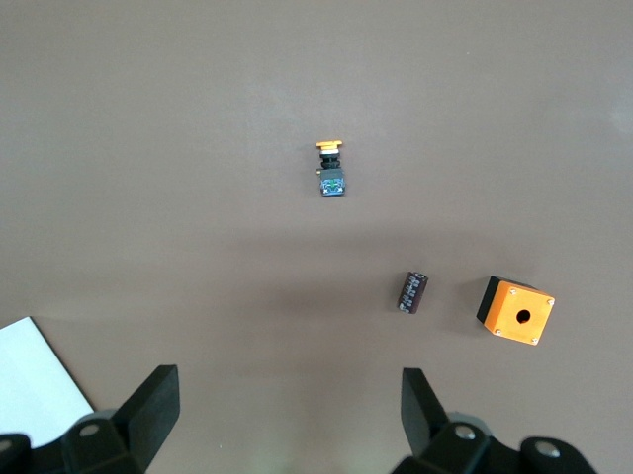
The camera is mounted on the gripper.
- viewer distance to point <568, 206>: 59 centimeters
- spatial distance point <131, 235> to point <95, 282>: 10 centimeters
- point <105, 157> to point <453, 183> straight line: 54 centimeters
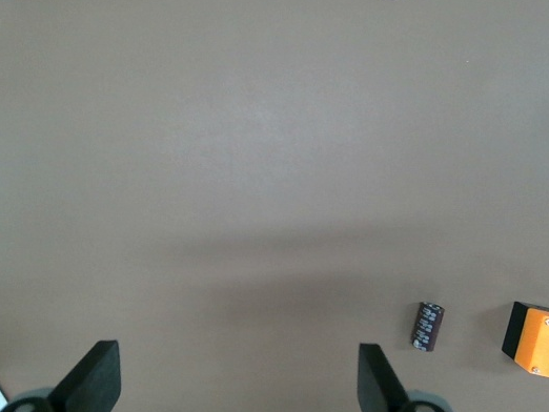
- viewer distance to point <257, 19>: 54 centimeters
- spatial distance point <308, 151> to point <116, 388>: 45 centimeters
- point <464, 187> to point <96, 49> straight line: 54 centimeters
